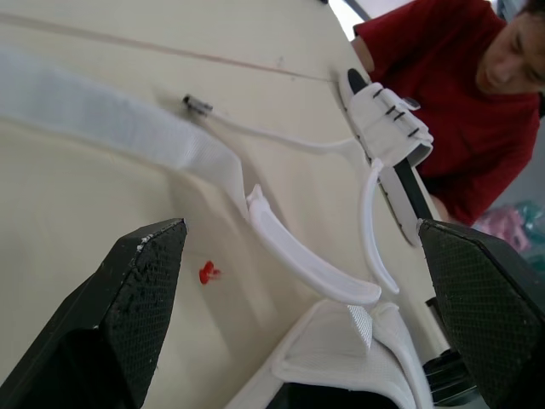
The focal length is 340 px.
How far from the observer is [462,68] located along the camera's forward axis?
2.583 feet

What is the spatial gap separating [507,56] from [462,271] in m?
0.813

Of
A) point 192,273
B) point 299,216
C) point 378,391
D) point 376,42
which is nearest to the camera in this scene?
point 378,391

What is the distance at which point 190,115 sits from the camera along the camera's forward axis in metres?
0.198

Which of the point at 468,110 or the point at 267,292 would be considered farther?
the point at 468,110

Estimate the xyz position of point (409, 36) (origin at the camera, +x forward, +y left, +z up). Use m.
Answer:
(0.782, -0.321, 0.401)

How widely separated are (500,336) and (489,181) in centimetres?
90.6

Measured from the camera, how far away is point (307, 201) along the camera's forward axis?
0.266 meters

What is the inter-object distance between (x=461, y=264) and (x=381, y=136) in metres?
0.370

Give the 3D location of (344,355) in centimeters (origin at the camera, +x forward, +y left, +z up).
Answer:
(13.4, -2.9, -6.0)

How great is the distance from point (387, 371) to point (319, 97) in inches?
12.68

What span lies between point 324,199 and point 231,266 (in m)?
0.136

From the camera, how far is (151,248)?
7.5 cm

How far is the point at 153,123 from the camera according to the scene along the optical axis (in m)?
0.172

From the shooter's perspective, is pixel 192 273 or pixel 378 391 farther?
pixel 192 273

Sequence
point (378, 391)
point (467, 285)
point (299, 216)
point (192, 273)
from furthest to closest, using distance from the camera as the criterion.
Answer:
point (299, 216) > point (192, 273) > point (378, 391) > point (467, 285)

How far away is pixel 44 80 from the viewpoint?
0.444 feet

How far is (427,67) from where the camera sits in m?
0.810

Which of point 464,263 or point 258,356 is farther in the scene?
point 258,356

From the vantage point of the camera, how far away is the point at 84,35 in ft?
0.524

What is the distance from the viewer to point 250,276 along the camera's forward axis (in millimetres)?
184

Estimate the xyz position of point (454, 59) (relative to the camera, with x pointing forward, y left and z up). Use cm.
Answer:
(79.4, -43.4, 35.2)

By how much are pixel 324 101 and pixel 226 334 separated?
1.031 ft
